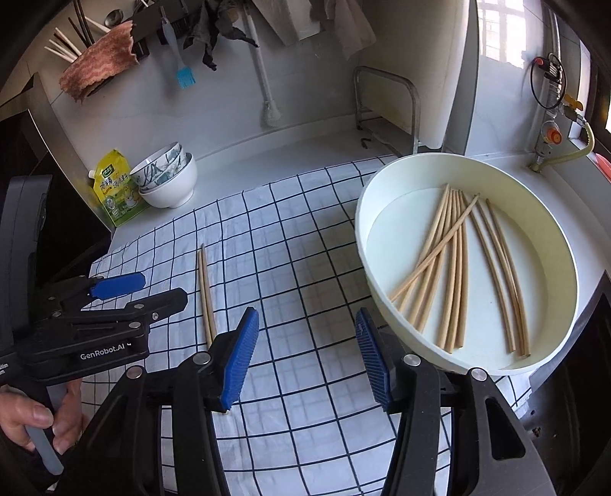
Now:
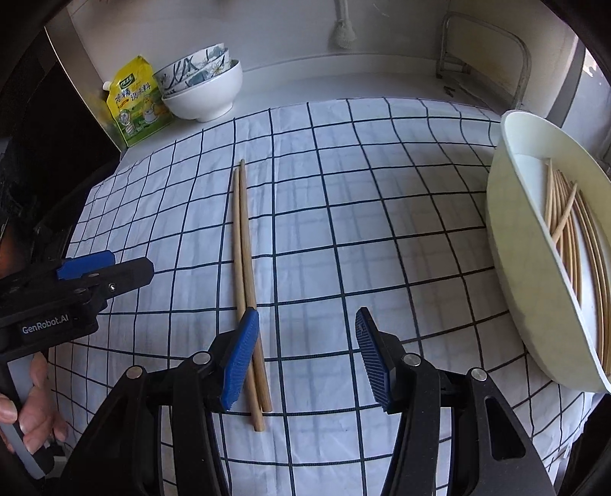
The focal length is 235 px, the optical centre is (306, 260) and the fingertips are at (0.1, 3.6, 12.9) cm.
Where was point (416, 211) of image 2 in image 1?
[315, 266]
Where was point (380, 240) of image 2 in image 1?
[289, 291]
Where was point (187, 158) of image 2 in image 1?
[165, 243]
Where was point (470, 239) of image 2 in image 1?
[356, 277]
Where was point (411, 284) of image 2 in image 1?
[309, 316]
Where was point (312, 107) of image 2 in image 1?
[246, 195]
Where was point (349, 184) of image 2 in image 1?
[271, 255]
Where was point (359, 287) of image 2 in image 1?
[275, 322]
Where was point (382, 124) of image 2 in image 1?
[296, 199]
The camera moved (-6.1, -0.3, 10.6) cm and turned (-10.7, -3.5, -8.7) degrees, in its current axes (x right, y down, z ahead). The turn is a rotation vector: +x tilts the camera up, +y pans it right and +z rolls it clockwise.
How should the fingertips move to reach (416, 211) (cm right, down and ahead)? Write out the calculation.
Same point in image 1: (315, 266)
Lens distortion: too large to triangulate
Estimated depth ~ 17.9 cm
Right of the camera ~ 9.2 cm
Down from the camera ~ -4.1 cm
From the fingertips = (right, down, depth) - fingertips = (9.2, -4.1, 17.9) - (0.1, 3.6, 12.9) = (9.1, -7.7, 5.0) cm
If I closed now, would that point be between the fingertips? no
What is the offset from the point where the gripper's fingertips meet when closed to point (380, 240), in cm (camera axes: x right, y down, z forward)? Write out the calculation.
Same point in image 1: (289, 291)
Lens distortion: small
Without the rotation = (289, 291) rotated by (10.7, 3.5, 8.7) degrees = (302, 245)
Parallax in x = 302 - 380 = -78 px
Pixels from centre = 302 - 306 = -4 px
Depth = (focal length * move right - pixels from centre * move ahead) / parallax = (235 * (-6.1) - (-4) * 10.6) / (-78) = (-1433.5 - (-42.4)) / (-78) = -1391.1 / (-78) = 17.8 cm
Right of the camera ~ 5.8 cm
Down from the camera ~ -1.5 cm
From the fingertips = (right, down, depth) - fingertips = (5.8, -1.5, 17.8) - (0.1, 3.6, 12.9) = (5.7, -5.1, 4.9) cm
If I closed now, would that point be between the fingertips? no
